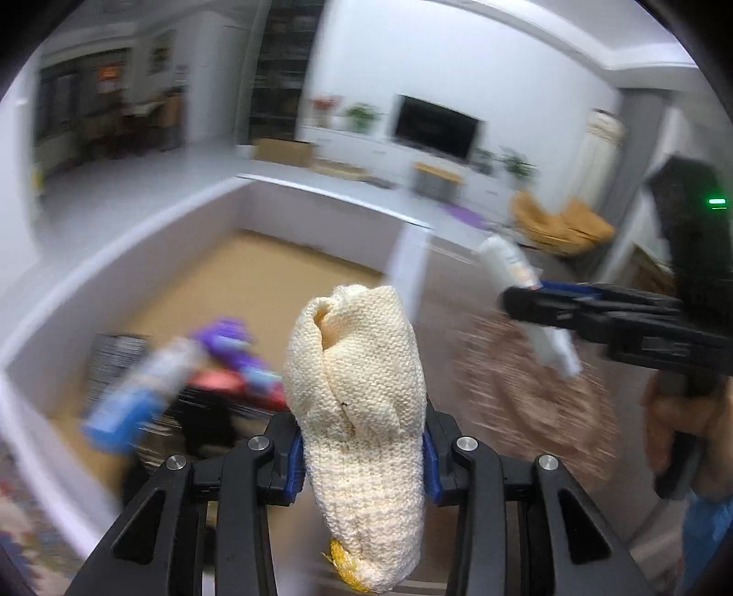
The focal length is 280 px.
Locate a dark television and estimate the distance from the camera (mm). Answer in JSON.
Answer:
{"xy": [435, 126], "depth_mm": 2226}

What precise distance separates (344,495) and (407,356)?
0.166 feet

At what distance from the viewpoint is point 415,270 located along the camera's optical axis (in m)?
0.284

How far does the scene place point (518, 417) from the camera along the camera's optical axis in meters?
0.292

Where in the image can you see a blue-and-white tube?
[133,394]

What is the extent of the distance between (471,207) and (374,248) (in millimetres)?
2656

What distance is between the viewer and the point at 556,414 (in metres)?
0.303

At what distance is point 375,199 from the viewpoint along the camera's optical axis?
2.262 metres

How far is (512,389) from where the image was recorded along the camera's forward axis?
32.3cm

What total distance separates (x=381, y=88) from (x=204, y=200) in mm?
2784

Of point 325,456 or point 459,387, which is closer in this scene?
point 325,456

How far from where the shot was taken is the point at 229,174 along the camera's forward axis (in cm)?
223.1

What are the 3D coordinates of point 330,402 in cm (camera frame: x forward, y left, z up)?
(8.4, 0.9, -2.6)

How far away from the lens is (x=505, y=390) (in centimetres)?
32.0

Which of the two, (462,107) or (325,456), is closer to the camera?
(325,456)

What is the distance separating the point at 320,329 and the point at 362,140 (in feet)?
9.803

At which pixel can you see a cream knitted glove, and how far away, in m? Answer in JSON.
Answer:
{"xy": [358, 404], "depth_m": 0.083}

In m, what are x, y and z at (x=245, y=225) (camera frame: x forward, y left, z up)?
(0.463, 0.205, 0.165)

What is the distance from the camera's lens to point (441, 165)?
7.979 ft

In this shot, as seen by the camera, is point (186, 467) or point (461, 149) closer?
point (186, 467)
